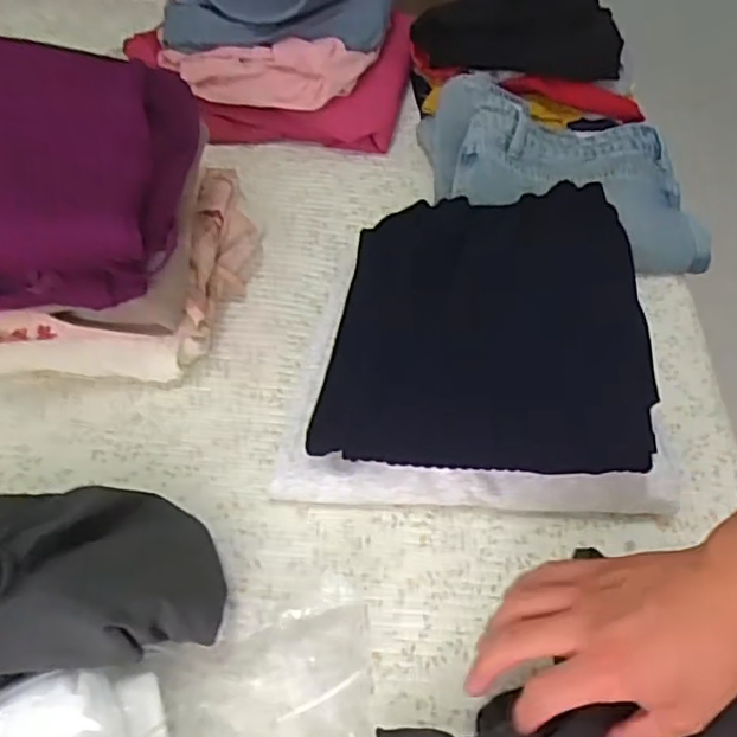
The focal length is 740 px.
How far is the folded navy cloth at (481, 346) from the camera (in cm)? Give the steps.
Edges: (317, 394), (658, 391)
Physical size ≈ 28.9 cm
Apparent size = √((658 - 317)² + (394 - 391)²) = 341 px
Distance = focal length × physical size / apparent size = 740 × 28.9 / 341 = 62.7 cm
